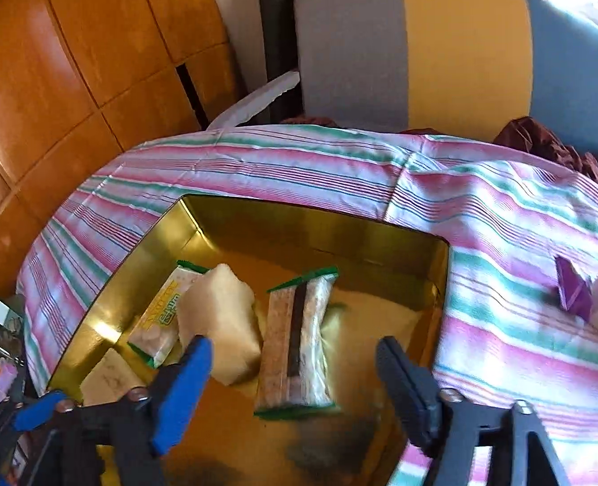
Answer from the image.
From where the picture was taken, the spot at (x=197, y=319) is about 6.8 in away.
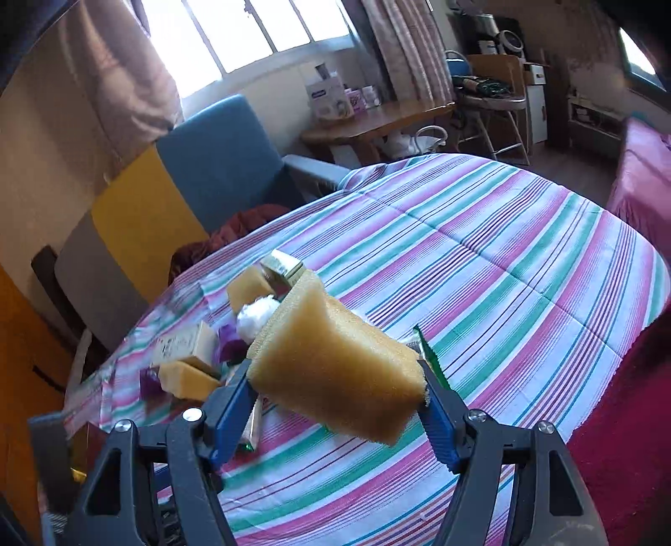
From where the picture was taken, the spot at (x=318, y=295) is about 3.7 in away.
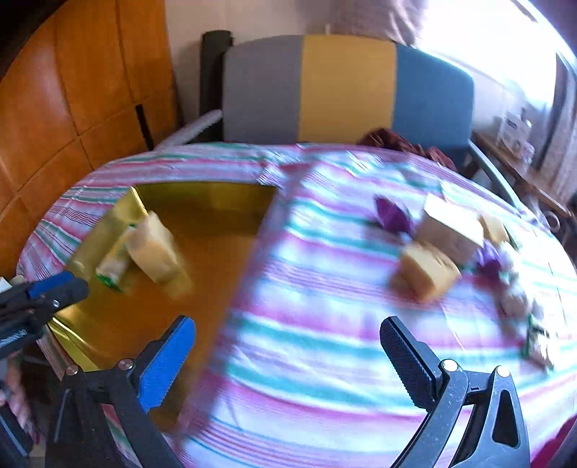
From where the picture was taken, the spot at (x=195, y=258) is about 10.3 in away.
